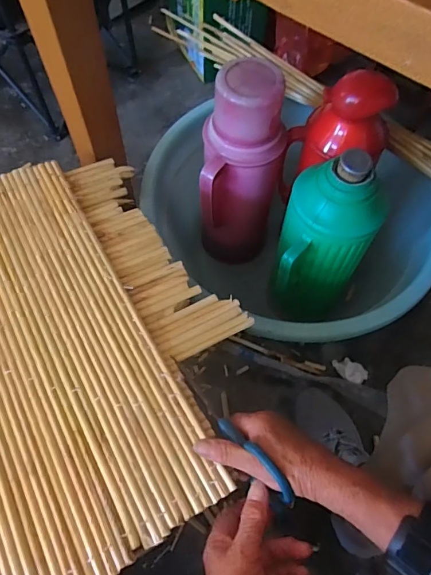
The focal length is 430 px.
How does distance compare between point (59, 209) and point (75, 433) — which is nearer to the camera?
point (75, 433)

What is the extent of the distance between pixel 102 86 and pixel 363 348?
588 millimetres

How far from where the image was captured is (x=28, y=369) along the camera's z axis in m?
0.430

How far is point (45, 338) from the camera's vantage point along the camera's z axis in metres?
0.446

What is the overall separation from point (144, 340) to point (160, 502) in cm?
15.2

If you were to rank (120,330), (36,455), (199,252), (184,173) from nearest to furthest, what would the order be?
(36,455)
(120,330)
(184,173)
(199,252)

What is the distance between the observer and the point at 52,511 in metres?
0.367

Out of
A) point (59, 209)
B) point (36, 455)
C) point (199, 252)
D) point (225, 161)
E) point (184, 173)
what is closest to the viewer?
point (36, 455)

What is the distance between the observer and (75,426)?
0.404m

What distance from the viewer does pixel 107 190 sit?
0.545m

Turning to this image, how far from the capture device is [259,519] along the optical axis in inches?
13.35

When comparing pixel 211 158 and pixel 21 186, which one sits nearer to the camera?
pixel 21 186

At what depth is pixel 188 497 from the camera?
14.90 inches

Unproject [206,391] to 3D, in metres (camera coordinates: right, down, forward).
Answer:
(-0.016, 0.175, 0.732)

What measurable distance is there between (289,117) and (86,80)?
417 millimetres

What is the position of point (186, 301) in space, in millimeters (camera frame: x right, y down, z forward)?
(-32, 16, 486)

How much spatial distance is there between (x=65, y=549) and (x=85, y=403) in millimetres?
120

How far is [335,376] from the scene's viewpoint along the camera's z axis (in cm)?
73.7

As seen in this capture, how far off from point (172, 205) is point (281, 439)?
49.1 cm

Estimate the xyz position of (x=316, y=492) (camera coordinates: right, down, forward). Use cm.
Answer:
(8.0, 16.2, 34.4)

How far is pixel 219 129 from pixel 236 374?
397 millimetres

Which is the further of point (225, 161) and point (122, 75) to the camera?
point (122, 75)

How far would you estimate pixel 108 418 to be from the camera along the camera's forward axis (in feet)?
1.344
